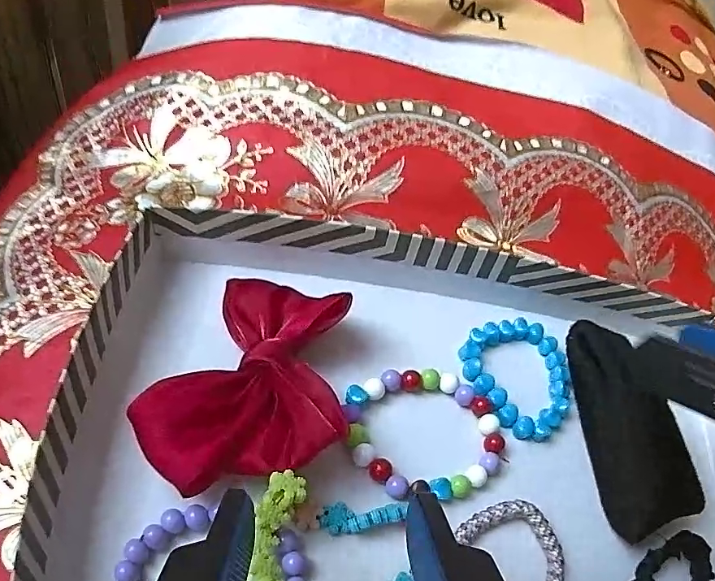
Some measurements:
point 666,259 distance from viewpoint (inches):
13
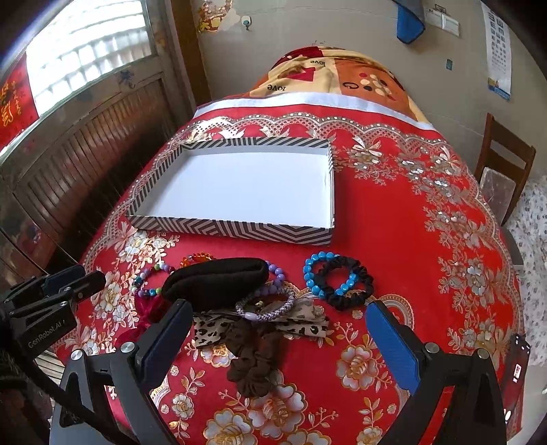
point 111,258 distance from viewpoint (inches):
11
